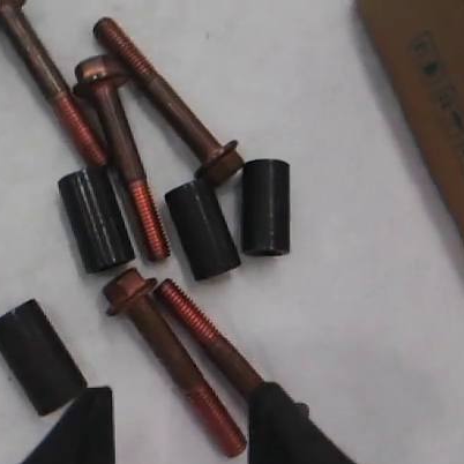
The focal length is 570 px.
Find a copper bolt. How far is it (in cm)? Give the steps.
Position in the image: (127, 293)
Edges: (120, 276), (210, 434)
Apparent span = √((210 − 120)² + (434 − 276)²) = 182 px
Physical span ≈ 6.5 cm
Depth = focal length × physical span / apparent span = 570 × 6.5 / 182 = 20.4 cm
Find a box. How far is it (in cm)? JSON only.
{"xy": [463, 58], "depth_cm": 20.3}
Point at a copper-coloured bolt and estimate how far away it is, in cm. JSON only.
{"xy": [237, 369], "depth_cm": 19.9}
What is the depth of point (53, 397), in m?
0.180
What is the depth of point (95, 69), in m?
0.199
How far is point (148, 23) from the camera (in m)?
0.223
